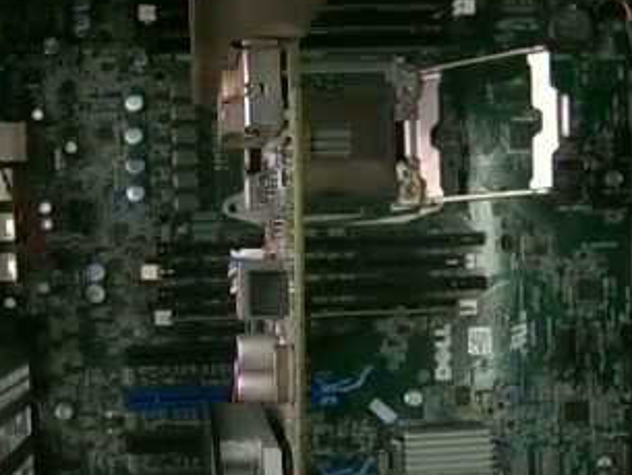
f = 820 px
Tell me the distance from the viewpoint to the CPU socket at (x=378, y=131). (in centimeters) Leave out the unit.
39.2

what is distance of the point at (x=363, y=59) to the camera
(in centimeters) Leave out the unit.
39.4

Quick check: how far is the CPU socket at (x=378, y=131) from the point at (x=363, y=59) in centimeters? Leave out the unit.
3.5

